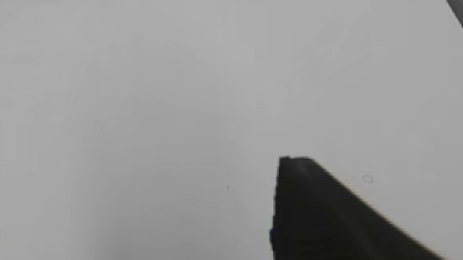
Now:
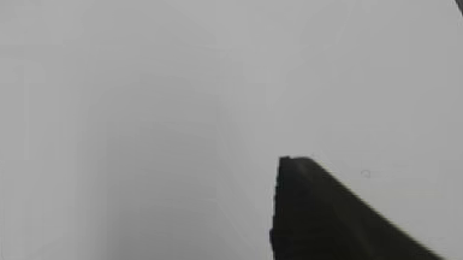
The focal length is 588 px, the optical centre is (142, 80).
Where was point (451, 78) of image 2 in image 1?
[450, 84]
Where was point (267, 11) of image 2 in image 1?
[264, 21]
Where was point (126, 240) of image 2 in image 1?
[125, 245]
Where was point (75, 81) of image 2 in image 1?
[74, 90]
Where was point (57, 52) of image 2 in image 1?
[56, 62]
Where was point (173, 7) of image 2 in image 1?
[171, 19]
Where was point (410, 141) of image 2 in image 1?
[411, 145]
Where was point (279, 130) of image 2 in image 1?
[278, 136]
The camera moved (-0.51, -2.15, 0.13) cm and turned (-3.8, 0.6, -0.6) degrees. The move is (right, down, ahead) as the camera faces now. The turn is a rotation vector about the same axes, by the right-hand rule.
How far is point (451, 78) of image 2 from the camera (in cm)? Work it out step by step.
In image 1: (450, 84)
Lens distortion: small
With the camera's turn undone = (450, 84) rotated by (3.8, -0.6, 0.6) degrees = (443, 48)
Parallax in y = 48 - 78 = -30 px
Pixels from centre = 48 - 80 = -32 px
Depth = (focal length * move down - pixels from centre * move ahead) / parallax = (588 * (-2.15) - (-32) * 0.13) / (-30) = (-1264.2 - (-4.16)) / (-30) = -1260.04 / (-30) = 42.0 cm
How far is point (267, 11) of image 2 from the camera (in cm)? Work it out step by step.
In image 1: (264, 21)
Lens distortion: small
With the camera's turn undone = (264, 21) rotated by (3.8, -0.6, 0.6) degrees = (259, -17)
Parallax in y = -17 - 11 = -28 px
Pixels from centre = -17 - 80 = -97 px
Depth = (focal length * move down - pixels from centre * move ahead) / parallax = (588 * (-2.15) - (-97) * 0.13) / (-28) = (-1264.2 - (-12.61)) / (-28) = -1251.59 / (-28) = 44.7 cm
